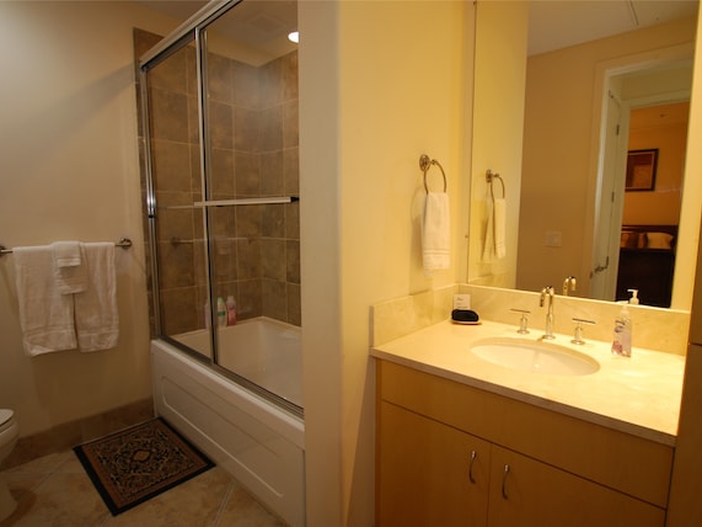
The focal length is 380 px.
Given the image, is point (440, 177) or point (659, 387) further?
point (440, 177)

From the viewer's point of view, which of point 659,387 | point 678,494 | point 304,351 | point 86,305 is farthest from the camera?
point 86,305

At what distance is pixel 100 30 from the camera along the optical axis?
2.12 m

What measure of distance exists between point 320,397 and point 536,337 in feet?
2.81

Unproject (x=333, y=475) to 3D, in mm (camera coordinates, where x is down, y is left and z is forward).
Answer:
(731, 57, 1301)

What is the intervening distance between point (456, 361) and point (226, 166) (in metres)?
2.03

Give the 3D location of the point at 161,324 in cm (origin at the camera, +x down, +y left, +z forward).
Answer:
(39, 121, 246)

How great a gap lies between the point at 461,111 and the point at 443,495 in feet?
4.93

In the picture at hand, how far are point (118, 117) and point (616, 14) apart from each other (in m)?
2.47

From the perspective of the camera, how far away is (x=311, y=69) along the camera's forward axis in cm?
118

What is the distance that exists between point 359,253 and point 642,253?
997 millimetres

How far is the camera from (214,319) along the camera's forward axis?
7.25 ft

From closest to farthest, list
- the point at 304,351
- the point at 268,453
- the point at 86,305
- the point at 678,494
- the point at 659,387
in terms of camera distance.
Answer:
the point at 678,494
the point at 659,387
the point at 304,351
the point at 268,453
the point at 86,305

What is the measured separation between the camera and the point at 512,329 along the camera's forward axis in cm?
155

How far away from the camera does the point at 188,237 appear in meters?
2.47

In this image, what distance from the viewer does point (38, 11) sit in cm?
194

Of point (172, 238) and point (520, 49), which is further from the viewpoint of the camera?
point (172, 238)

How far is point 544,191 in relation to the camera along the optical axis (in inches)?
60.9

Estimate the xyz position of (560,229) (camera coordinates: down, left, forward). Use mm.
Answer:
(-140, -867, 1525)

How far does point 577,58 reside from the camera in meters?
1.45

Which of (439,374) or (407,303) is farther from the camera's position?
(407,303)

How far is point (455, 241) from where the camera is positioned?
1709mm

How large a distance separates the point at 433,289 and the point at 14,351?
7.02ft
